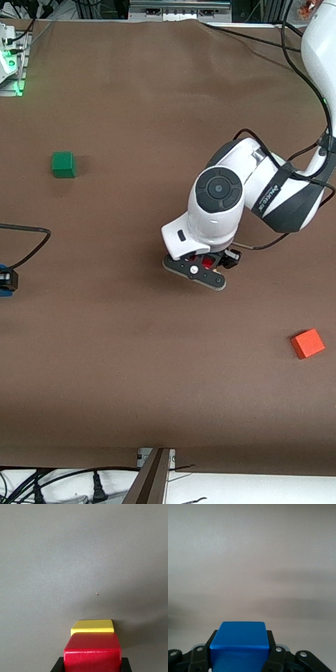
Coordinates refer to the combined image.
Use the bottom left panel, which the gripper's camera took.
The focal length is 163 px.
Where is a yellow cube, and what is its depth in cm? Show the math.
Position in the image: (92, 626)
Edges: (71, 628), (113, 624)
Size in the image = √((113 - 71)² + (628 - 624)²) = 42 px
True size ≈ 5.2 cm
Distance from the camera = focal length · true size / size in the image = 163 · 5.2 / 42 = 20.2 cm
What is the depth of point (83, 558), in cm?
22.3
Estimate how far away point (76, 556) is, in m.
0.223
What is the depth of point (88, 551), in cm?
22.2
